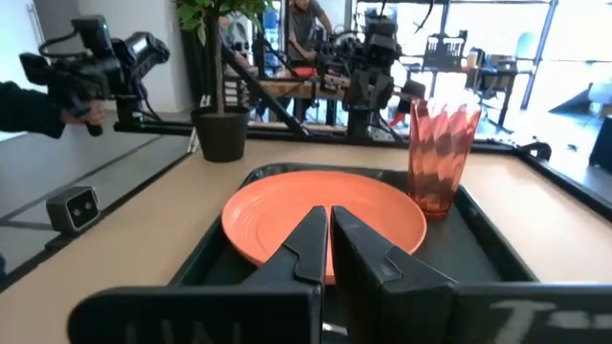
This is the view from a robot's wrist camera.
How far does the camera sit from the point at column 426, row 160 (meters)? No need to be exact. Roughly 0.44 meters.
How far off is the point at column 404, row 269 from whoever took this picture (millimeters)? Roughly 64 millimeters.
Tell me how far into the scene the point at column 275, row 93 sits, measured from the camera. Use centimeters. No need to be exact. Roughly 201 centimeters.
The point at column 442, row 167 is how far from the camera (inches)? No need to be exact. Roughly 17 inches.
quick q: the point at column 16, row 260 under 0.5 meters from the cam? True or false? True.
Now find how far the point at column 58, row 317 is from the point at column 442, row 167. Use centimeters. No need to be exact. Roughly 47 centimeters.
